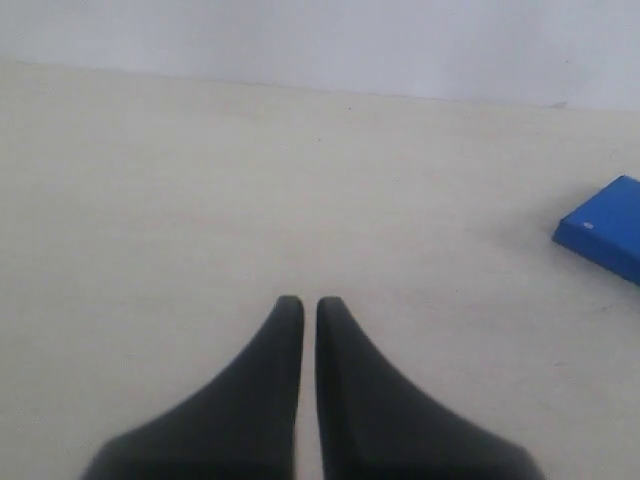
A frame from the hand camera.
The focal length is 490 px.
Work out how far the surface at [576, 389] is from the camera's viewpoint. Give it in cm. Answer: 29.8
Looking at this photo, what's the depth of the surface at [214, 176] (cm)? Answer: 46.2
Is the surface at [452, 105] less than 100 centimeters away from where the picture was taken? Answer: Yes.
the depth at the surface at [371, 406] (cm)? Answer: 6.9
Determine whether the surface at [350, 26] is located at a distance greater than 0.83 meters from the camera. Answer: No.
